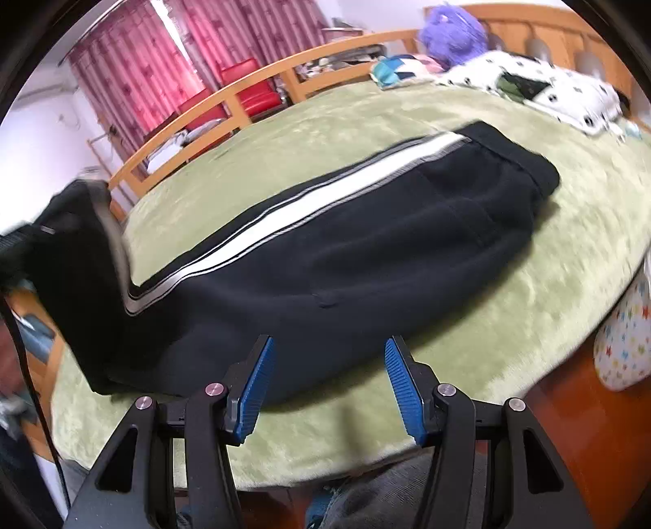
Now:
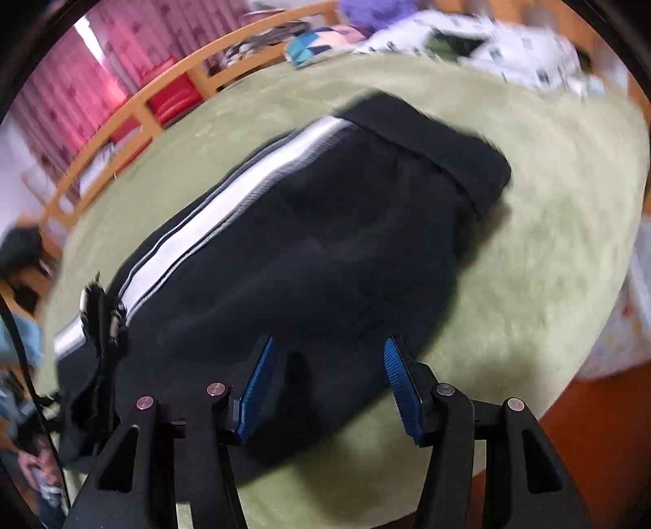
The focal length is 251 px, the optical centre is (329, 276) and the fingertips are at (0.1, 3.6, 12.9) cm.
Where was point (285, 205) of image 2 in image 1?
[426, 180]
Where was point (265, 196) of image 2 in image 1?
[409, 172]
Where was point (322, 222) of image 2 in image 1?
[453, 191]
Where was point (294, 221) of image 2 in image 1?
[433, 189]
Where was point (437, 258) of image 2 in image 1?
[521, 218]
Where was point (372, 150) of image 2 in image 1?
[483, 155]
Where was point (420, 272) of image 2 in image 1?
[514, 223]
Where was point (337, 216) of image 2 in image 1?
[465, 187]
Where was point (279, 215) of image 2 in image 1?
[421, 185]
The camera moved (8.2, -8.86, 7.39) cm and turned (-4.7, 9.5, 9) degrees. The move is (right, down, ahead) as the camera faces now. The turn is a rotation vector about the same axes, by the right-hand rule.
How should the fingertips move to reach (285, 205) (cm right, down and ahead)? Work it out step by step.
Match in image 1: (426, 180)
Lens distortion: too large to triangulate
Depth ≈ 17.8 cm
Right of the camera ≈ -3.2 cm
Down from the camera ≈ -5.2 cm
From the fingertips = (right, down, depth) − fingertips = (-3.2, -5.2, 17.8) − (0.1, 3.6, 12.9) = (-3.3, -8.8, 4.9) cm
Between the fingers? no
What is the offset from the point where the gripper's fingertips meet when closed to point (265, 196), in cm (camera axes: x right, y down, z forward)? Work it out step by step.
Match in image 1: (409, 172)
Lens distortion: too large to triangulate
Depth ≈ 18.4 cm
Right of the camera ≈ -4.9 cm
Down from the camera ≈ -6.2 cm
From the fingertips = (right, down, depth) − fingertips = (-4.9, -6.2, 18.4) − (0.1, 3.6, 12.9) = (-5.0, -9.8, 5.5) cm
Between the fingers? no
